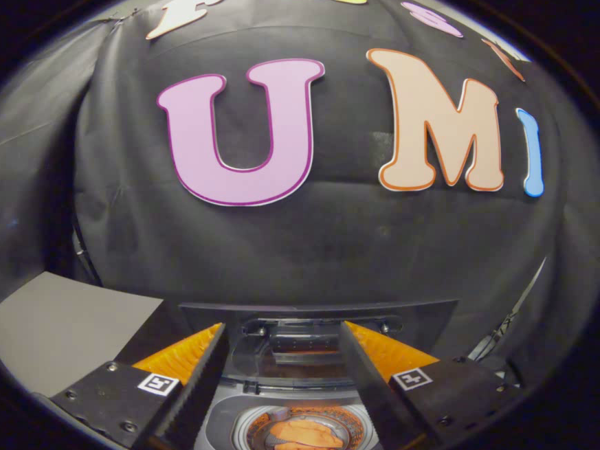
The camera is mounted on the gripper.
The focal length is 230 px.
**Question:** the depth at the black cloth wall at 322,236 in mm?
**Answer:** 400

**Question:** the depth at the lid at 315,315 in mm?
**Answer:** 228

**Question:** the depth at the point at 437,318 in mm?
**Answer:** 227

**Question:** the depth at the point at 254,289 in mm?
**Answer:** 453

